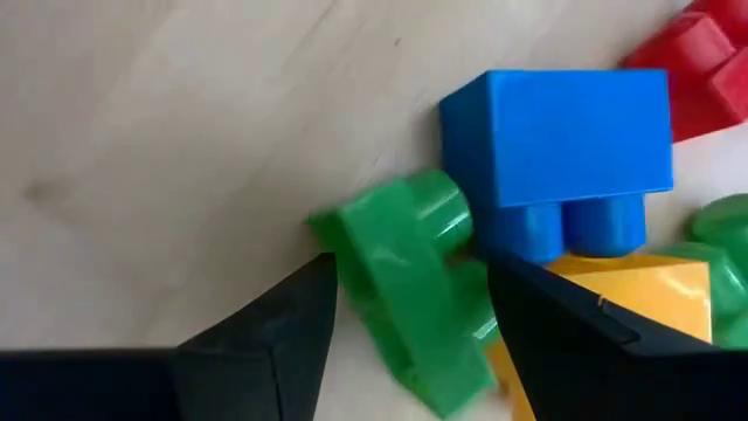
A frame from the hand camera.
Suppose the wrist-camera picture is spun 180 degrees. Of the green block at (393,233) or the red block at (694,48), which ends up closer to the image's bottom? The red block
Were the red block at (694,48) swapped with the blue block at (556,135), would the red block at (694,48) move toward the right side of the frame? No
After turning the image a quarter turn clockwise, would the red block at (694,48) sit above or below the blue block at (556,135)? Below
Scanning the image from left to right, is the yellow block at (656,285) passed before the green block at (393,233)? No
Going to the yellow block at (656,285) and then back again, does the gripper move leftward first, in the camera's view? No
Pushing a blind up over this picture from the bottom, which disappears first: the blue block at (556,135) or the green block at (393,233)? The green block
